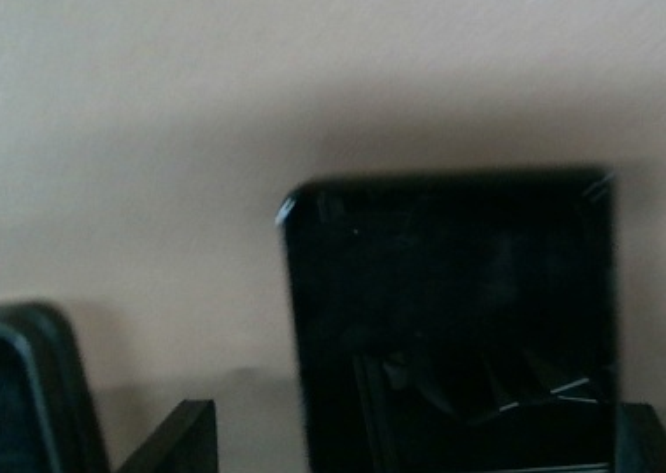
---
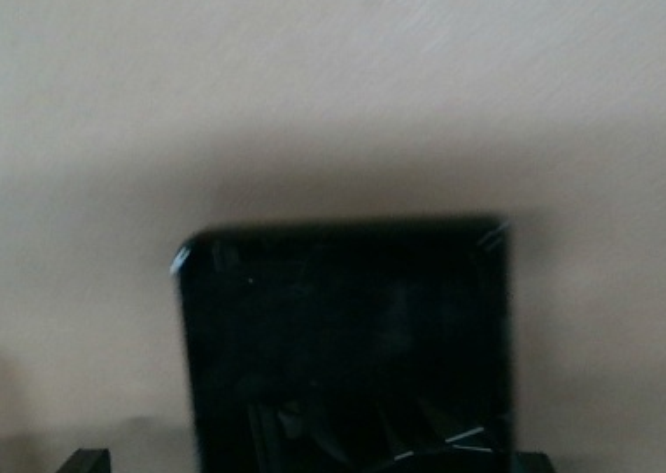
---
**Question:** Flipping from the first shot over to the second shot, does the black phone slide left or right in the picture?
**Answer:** Left.

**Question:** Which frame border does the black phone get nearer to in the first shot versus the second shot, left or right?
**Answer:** Right.

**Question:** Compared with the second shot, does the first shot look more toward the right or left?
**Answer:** Left.

